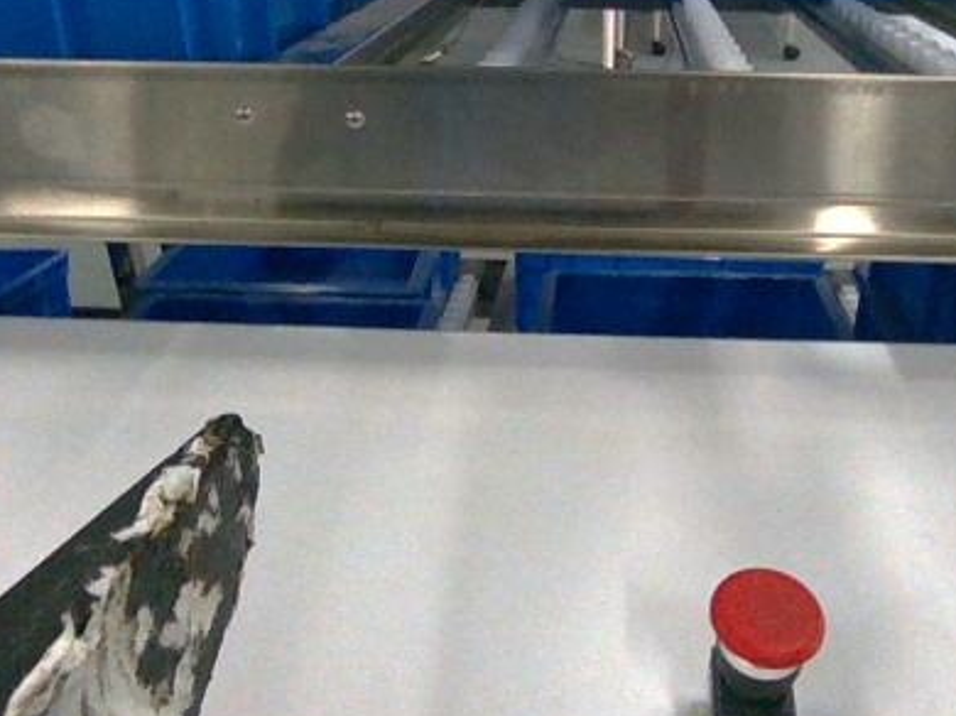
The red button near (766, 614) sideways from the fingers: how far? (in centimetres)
5.4 centimetres to the right

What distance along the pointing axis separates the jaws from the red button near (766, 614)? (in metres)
approx. 0.141 metres

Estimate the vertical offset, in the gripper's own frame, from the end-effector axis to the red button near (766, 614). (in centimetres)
21.0 centimetres down

